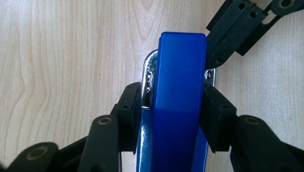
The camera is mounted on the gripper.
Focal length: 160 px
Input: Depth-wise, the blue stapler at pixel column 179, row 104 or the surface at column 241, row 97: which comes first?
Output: The blue stapler at pixel column 179, row 104.
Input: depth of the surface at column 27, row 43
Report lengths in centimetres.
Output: 15.4 centimeters.
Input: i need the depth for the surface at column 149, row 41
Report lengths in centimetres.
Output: 13.7 centimeters.
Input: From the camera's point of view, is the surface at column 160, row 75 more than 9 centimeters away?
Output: No.
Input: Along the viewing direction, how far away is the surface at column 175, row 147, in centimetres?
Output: 7.2 centimeters.
